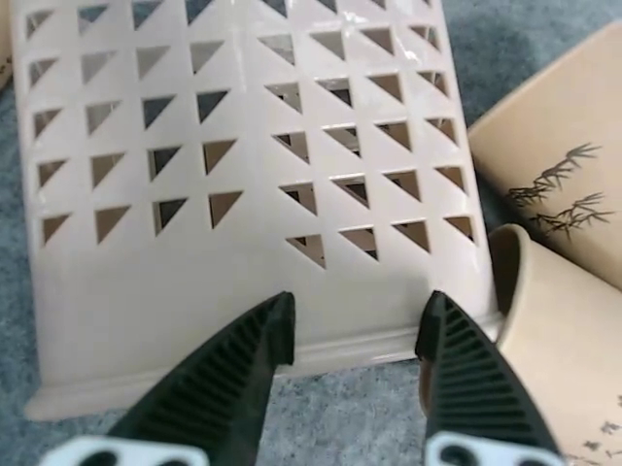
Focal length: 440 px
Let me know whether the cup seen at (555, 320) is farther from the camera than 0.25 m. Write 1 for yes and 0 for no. 0
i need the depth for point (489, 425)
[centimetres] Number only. 8.1
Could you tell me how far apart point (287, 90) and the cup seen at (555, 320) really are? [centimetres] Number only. 11.6
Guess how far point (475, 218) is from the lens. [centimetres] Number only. 14.7
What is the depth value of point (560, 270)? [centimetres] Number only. 15.3
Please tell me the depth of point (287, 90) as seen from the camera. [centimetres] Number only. 14.7
